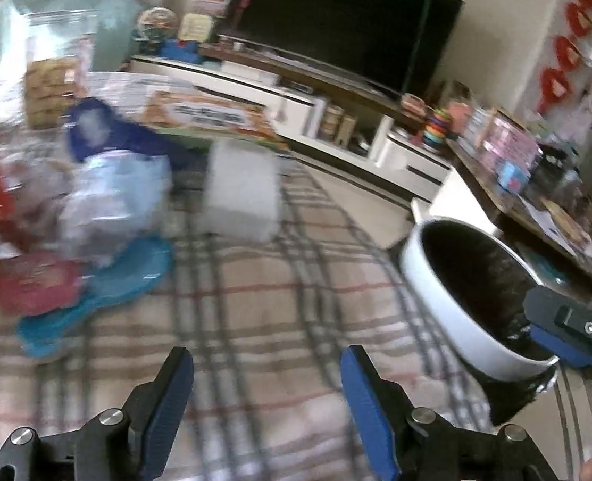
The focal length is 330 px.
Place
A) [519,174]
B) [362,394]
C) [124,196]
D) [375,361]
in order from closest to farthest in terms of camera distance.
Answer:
[362,394]
[124,196]
[375,361]
[519,174]

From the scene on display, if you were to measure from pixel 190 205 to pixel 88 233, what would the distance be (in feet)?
0.349

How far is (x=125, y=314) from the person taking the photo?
163 millimetres

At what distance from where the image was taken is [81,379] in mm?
126

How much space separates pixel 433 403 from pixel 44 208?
281 millimetres

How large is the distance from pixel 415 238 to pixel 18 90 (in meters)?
0.676

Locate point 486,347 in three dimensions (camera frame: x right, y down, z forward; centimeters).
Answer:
(14.7, 7.6, 21.0)

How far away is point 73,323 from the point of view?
145 mm

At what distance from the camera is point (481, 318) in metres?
0.372

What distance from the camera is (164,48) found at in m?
1.626

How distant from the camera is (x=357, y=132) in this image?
5.779 ft

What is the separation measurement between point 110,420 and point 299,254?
0.614 ft

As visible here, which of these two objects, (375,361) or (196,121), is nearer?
(375,361)

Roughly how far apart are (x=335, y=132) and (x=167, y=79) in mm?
1269

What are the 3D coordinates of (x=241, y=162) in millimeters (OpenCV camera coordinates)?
(-41, -60, 244)

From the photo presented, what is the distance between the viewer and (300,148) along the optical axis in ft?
5.646

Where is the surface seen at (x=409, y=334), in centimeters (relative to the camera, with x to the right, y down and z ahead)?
(7.9, 6.3, 21.2)

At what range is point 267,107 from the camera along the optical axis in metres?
1.640

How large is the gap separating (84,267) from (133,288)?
0.032 metres

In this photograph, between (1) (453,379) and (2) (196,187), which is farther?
(2) (196,187)

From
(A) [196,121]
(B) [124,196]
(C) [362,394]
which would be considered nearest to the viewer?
(C) [362,394]

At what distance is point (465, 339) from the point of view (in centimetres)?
21.9

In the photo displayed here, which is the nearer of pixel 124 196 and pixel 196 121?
pixel 124 196
